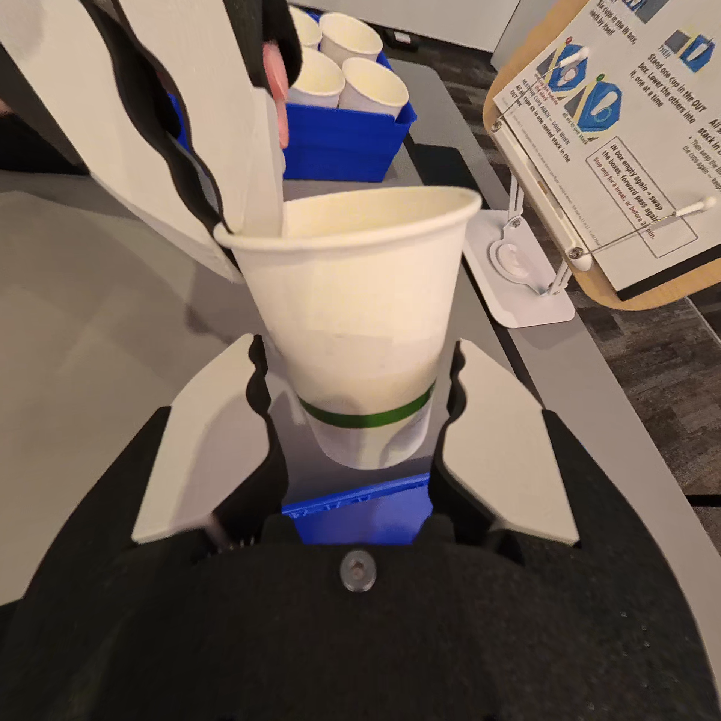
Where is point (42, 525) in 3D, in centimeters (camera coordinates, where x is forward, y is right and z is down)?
(22.5, -23.6, 12.2)

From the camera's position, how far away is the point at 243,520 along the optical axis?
6.5 centimetres

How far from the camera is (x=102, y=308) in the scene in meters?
0.296

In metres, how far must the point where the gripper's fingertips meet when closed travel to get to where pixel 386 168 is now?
0.425

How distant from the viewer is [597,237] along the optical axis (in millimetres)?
299

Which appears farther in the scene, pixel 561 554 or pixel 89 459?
pixel 89 459

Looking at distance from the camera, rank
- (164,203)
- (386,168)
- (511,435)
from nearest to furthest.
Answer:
(511,435), (164,203), (386,168)

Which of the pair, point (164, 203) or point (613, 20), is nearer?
point (164, 203)

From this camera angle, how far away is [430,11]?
2324 millimetres

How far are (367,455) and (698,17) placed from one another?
0.442 metres

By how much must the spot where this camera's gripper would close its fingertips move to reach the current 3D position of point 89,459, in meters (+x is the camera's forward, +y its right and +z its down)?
(0.104, -0.221, 0.091)

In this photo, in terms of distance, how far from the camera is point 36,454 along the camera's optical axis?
240 millimetres

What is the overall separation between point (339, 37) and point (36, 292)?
491 mm

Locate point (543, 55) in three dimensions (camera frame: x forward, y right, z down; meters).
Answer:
(0.336, 0.204, -0.339)

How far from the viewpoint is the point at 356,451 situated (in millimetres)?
134

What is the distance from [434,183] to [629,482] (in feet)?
1.729

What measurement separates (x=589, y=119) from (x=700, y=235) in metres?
0.158

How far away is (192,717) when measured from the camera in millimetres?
36

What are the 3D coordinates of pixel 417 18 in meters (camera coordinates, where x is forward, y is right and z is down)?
(2.336, 0.436, -2.637)

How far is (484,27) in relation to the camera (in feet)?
8.233

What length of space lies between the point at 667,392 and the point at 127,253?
223.4cm

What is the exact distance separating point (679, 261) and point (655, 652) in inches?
13.45

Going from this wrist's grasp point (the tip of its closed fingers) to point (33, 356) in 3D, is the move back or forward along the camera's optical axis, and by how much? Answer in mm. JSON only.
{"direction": "forward", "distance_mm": 122}

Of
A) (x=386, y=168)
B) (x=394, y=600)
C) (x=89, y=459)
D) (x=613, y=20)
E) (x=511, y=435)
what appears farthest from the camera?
(x=386, y=168)

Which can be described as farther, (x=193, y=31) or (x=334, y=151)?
(x=334, y=151)

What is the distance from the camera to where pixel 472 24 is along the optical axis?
2.472 m

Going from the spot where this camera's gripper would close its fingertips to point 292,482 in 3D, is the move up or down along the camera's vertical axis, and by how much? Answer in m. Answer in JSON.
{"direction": "down", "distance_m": 0.123}
